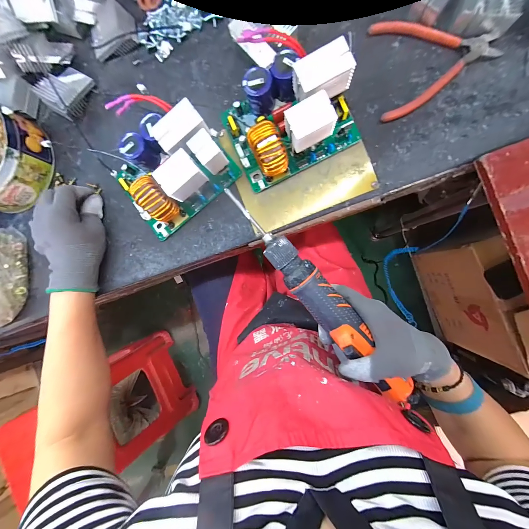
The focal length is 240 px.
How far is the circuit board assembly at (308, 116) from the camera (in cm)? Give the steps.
Edge pixels: (265, 25), (264, 190)
Physical size parallel to the image plane: about 19.7 cm
Size in pixels = sqrt((265 - 264)^2 + (190 - 25)^2) = 165 px
Distance from the camera = focal length * physical size / size in pixels = 240 * 19.7 / 165 = 28.7 cm
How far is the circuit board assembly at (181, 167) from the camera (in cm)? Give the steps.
Edge pixels: (120, 96), (197, 213)
Physical size parallel to the image plane: about 17.9 cm
Size in pixels = sqrt((197 - 120)^2 + (213 - 96)^2) = 140 px
Distance from the camera = focal length * physical size / size in pixels = 240 * 17.9 / 140 = 30.7 cm
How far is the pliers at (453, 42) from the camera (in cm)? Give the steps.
Edge pixels: (368, 34), (498, 34)
Physical size parallel to the image plane: about 15.6 cm
Size in pixels = 498 - 368 = 130 px
Distance from the camera = focal length * physical size / size in pixels = 240 * 15.6 / 130 = 28.8 cm
